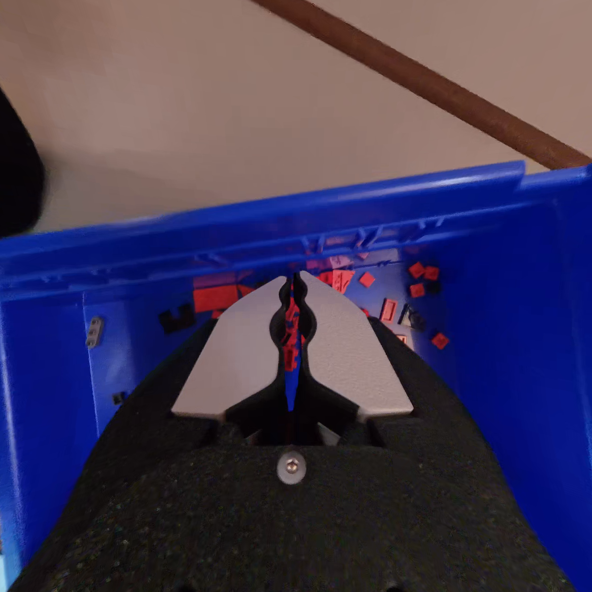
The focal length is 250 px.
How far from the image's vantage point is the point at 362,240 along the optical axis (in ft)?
0.35

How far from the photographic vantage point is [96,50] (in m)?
0.18

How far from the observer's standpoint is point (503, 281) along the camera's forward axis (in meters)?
0.12

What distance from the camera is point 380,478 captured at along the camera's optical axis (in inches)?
1.89

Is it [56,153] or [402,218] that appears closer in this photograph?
[402,218]

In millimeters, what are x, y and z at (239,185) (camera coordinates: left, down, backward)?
(40, -79, -176)

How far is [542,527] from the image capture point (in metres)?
0.12

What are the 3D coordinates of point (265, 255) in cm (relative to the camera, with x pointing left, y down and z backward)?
(1.5, -1.9, -11.9)

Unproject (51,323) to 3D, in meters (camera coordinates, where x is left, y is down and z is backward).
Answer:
(0.163, 0.019, -0.165)

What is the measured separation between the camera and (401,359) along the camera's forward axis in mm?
78

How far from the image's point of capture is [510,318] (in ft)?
0.39

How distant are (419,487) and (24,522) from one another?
0.22 meters

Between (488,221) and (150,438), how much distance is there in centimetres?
14.3

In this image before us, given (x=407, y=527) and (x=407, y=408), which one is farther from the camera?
(x=407, y=408)

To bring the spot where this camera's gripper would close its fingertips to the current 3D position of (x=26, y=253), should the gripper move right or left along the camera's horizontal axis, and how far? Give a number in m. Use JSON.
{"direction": "left", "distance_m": 0.089}

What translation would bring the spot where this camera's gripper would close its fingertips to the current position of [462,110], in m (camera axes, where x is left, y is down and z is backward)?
(-0.108, -0.110, -0.016)

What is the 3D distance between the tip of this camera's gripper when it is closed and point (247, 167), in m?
0.09

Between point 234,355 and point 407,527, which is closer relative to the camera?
point 407,527

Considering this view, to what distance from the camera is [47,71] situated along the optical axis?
0.18 meters

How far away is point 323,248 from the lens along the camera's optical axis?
121 millimetres

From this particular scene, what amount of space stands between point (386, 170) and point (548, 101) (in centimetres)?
9.7

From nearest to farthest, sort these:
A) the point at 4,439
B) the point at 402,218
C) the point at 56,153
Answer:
1. the point at 402,218
2. the point at 4,439
3. the point at 56,153

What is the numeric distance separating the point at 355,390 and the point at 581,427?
98 mm

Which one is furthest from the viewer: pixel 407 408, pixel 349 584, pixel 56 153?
pixel 56 153

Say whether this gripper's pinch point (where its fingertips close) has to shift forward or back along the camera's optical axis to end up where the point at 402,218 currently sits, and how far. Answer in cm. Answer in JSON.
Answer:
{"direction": "back", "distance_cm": 5.2}

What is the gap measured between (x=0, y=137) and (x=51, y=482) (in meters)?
0.21

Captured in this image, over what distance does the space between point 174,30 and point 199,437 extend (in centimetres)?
25.4
